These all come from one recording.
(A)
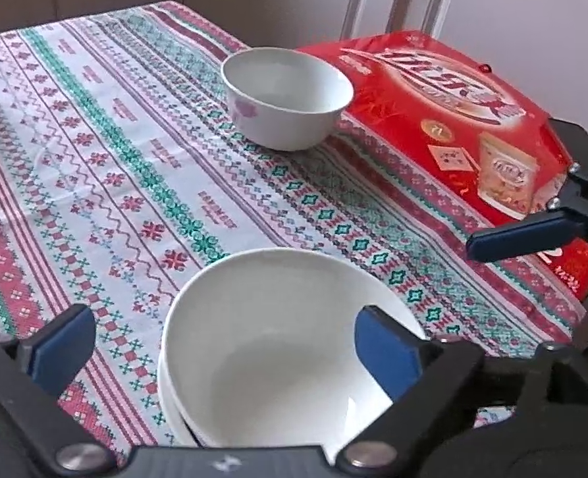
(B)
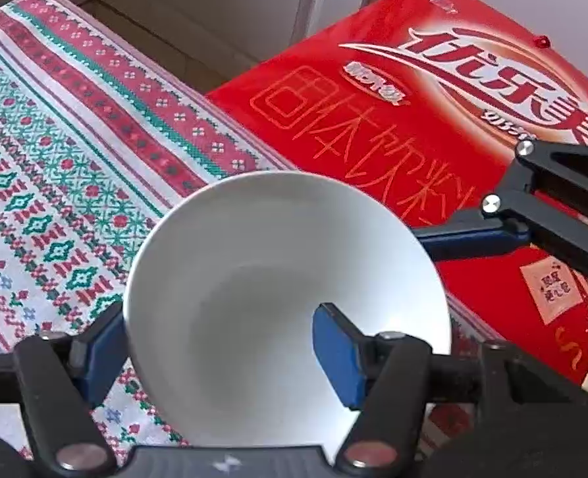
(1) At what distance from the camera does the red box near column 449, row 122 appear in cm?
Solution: 31.9 cm
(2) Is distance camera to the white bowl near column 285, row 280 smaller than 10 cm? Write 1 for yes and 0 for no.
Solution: 0
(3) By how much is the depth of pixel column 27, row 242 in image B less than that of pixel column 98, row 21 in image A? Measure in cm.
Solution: 30.5 cm
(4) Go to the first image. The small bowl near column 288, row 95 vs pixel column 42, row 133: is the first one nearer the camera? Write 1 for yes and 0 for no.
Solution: 0
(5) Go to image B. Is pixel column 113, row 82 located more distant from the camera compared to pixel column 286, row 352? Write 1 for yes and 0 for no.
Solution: 1
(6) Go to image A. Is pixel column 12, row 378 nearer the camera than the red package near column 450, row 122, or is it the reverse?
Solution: pixel column 12, row 378
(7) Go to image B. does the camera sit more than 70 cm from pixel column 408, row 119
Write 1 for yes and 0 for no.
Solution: 0
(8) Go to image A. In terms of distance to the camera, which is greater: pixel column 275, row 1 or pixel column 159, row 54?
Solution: pixel column 275, row 1
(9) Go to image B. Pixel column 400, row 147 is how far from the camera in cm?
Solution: 29.5 cm
